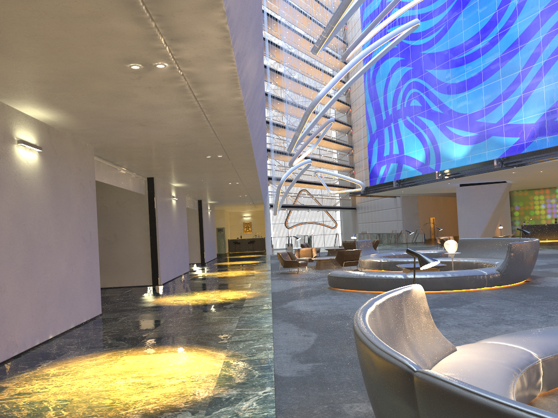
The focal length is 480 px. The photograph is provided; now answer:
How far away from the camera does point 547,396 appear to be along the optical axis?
13.3 ft

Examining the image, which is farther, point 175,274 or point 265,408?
point 175,274

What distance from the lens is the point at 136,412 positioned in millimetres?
4196

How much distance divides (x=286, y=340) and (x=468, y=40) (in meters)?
28.3

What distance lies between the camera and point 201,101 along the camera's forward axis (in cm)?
702

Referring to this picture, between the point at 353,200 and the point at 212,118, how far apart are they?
2077 inches

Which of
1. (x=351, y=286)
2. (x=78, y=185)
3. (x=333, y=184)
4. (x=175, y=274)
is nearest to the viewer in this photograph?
(x=78, y=185)

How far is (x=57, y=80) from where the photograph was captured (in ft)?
18.9

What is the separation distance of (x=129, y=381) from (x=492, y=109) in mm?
27653

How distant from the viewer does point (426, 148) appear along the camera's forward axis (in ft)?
110

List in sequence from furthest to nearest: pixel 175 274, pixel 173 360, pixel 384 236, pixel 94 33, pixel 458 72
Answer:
1. pixel 384 236
2. pixel 458 72
3. pixel 175 274
4. pixel 173 360
5. pixel 94 33

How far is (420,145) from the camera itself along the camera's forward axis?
34299mm

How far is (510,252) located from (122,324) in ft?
26.9

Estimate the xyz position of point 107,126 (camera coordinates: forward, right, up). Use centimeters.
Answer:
(825, -294, 169)

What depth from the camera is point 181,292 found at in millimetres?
13168

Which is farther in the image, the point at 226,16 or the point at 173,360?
the point at 173,360

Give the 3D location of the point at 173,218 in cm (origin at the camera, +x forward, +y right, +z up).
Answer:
(1781, -389, 26)

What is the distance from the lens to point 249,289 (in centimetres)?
1285

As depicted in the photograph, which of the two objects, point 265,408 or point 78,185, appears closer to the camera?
point 265,408

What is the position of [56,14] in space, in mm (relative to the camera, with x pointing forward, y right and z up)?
(4113, -1891, 1799)

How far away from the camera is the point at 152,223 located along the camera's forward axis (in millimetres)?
15261

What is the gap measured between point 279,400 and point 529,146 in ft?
83.3

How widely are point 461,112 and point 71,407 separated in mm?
30185
